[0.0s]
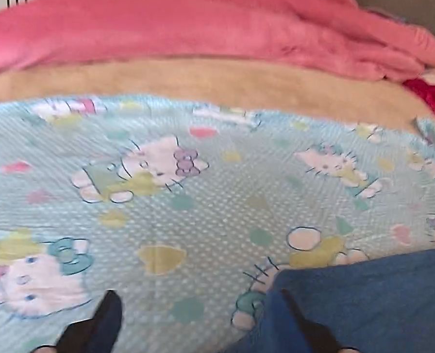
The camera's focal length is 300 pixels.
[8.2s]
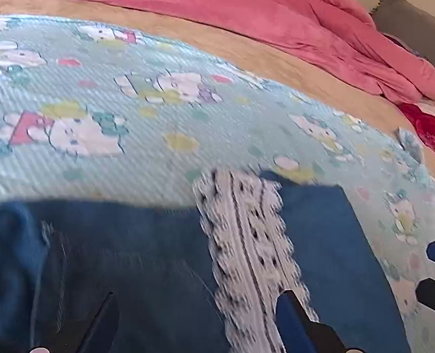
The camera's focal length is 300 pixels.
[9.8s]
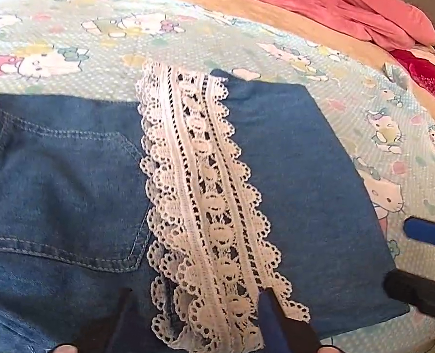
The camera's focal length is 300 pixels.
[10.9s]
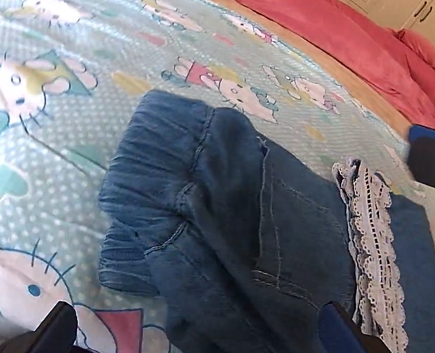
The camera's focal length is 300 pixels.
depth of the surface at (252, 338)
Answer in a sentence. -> The camera depth at the surface at (252, 338) is 11.8 centimeters.
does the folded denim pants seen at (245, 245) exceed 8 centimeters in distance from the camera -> yes
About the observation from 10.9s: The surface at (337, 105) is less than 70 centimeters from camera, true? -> yes
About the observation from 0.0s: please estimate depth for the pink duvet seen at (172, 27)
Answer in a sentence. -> Measured from the camera, the pink duvet seen at (172, 27) is 59.7 centimeters away.
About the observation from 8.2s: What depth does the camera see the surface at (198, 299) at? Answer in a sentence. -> From where the picture was taken, the surface at (198, 299) is about 16.8 centimeters away.
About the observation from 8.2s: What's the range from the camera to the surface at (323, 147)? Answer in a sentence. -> The camera sees the surface at (323, 147) at a depth of 42.6 centimeters.
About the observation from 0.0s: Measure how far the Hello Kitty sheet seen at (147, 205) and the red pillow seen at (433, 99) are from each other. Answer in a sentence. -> distance from the Hello Kitty sheet seen at (147, 205) to the red pillow seen at (433, 99) is roughly 106.2 centimeters
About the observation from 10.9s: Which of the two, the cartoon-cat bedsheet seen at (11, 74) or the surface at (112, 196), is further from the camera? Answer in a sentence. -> As for the cartoon-cat bedsheet seen at (11, 74) and the surface at (112, 196), the farther away is the cartoon-cat bedsheet seen at (11, 74).
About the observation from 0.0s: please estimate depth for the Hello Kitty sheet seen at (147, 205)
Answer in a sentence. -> The range from the camera to the Hello Kitty sheet seen at (147, 205) is 25.3 centimeters.
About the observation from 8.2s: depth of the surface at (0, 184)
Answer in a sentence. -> The depth of the surface at (0, 184) is 17.8 centimeters.
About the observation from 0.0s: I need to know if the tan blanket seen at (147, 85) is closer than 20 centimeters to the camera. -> no
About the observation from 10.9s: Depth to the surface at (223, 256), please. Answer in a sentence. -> From the lens, the surface at (223, 256) is about 11.7 centimeters away.
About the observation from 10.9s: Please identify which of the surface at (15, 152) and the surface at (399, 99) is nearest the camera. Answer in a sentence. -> Of the two, the surface at (15, 152) and the surface at (399, 99), the one nearest the camera is the surface at (15, 152).
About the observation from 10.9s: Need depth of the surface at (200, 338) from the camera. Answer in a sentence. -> Seen from the camera, the surface at (200, 338) lies at a depth of 12.0 centimeters.
